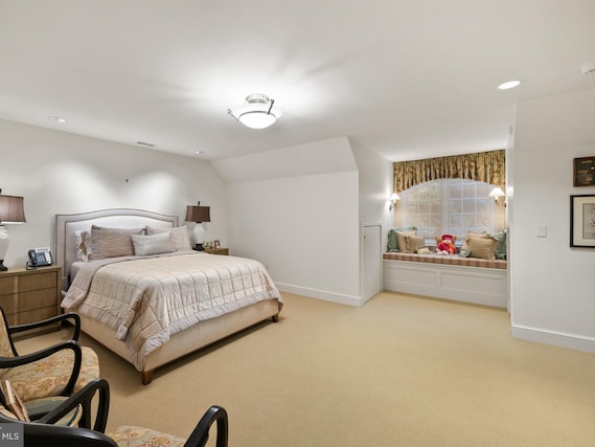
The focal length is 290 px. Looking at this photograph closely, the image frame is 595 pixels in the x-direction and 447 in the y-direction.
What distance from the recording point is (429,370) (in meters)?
2.57

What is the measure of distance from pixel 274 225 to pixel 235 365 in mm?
2999

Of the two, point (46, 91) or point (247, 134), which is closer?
point (46, 91)

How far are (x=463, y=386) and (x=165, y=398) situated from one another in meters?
2.28

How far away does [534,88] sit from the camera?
2613mm

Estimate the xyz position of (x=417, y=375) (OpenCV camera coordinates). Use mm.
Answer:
(1004, 1274, 2477)

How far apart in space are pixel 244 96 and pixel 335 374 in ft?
8.48

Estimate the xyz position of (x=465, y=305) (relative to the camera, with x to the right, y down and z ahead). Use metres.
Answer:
(2.48, 1.21, 4.40)

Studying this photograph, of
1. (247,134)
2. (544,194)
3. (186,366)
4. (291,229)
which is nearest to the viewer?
(186,366)

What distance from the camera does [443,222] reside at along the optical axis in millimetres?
5444

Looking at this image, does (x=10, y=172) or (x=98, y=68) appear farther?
(x=10, y=172)

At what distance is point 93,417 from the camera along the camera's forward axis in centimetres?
189

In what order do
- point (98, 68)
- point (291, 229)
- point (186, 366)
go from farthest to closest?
1. point (291, 229)
2. point (186, 366)
3. point (98, 68)

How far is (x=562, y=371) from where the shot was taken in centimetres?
258

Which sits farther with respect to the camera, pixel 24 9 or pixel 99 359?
pixel 99 359

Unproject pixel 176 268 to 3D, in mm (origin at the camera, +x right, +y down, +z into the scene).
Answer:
(-1272, 469, 2962)

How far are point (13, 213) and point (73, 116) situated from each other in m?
1.22

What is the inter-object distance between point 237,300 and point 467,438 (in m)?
2.15

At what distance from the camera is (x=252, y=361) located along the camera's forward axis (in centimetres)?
264

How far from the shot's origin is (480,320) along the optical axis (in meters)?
3.76

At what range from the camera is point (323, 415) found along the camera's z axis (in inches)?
77.1

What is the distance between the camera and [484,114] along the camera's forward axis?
3.23 metres

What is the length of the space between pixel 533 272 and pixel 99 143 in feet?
18.5
